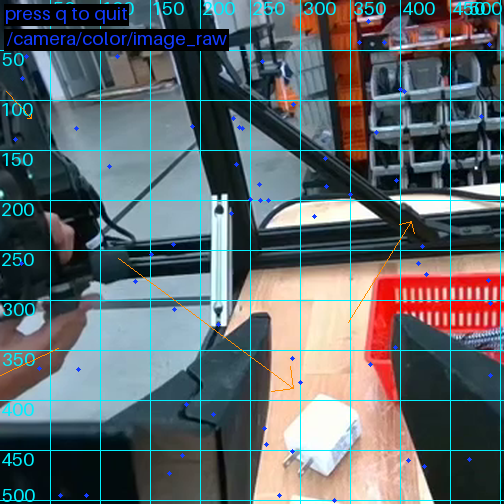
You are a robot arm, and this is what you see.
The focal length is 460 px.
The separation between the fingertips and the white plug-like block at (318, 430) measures 9.5 in.
